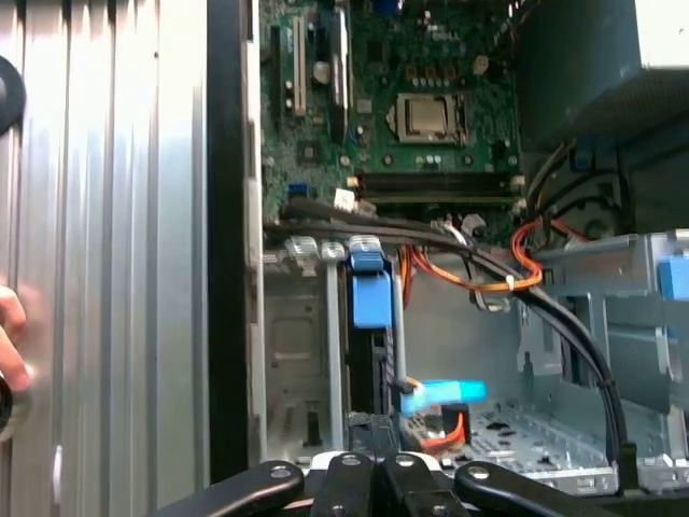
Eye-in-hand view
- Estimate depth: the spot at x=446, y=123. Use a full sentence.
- Along the camera's viewing axis, the spot at x=446, y=123 is 388 mm out.
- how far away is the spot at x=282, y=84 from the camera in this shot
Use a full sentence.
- The distance from the camera to the spot at x=282, y=84 is 379 mm.
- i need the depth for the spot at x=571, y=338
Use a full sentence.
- The spot at x=571, y=338 is at a depth of 278 mm.
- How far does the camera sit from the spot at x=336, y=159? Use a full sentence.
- The spot at x=336, y=159 appears at a camera distance of 382 mm.
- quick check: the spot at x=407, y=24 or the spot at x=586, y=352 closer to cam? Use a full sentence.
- Of the spot at x=407, y=24 and the spot at x=586, y=352, nearest the camera position is the spot at x=586, y=352.
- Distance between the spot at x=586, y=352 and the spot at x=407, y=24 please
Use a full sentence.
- The estimated distance from the spot at x=407, y=24 to the spot at x=586, y=352 is 324 mm.
